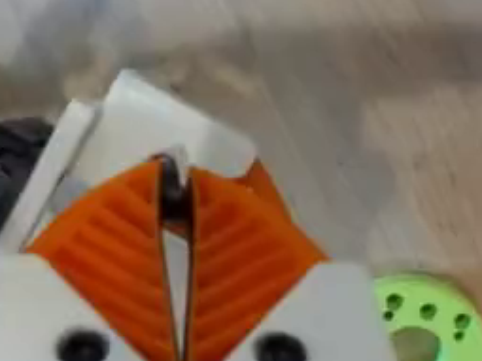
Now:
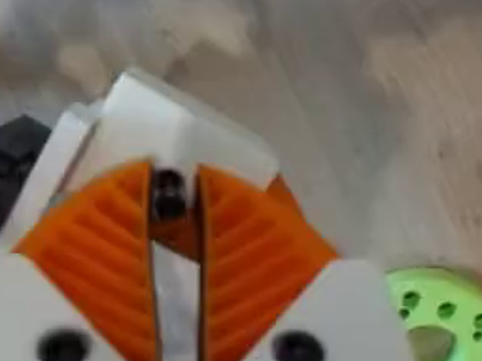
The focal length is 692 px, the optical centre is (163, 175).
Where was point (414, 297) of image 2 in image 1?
[398, 299]
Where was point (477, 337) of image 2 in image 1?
[458, 337]
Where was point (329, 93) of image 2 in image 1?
[312, 111]
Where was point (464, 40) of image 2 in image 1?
[431, 60]
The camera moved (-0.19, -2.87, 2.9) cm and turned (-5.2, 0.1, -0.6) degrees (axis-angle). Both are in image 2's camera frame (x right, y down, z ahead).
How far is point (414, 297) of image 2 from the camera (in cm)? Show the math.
Same point in image 1: (398, 299)
Lens distortion: small
Corrected for the turn = (398, 299) rotated by (5.2, -0.1, 0.6) degrees = (393, 237)
Shift in y = 237 - 297 = -60 px
Pixels from centre = 237 - 175 = 62 px
Depth = (focal length * move down - pixels from centre * move ahead) / shift = (692 * (-2.87) - 62 * 2.9) / (-60) = (-1986.04 - 179.8) / (-60) = -2165.84 / (-60) = 36.1 cm
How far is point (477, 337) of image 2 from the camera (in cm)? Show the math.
Same point in image 1: (458, 337)
Lens distortion: small
Corrected for the turn = (458, 337) rotated by (5.2, -0.1, 0.6) degrees = (450, 275)
Shift in y = 275 - 337 = -62 px
Pixels from centre = 275 - 175 = 100 px
Depth = (focal length * move down - pixels from centre * move ahead) / shift = (692 * (-2.87) - 100 * 2.9) / (-62) = (-1986.04 - 290) / (-62) = -2276.04 / (-62) = 36.7 cm
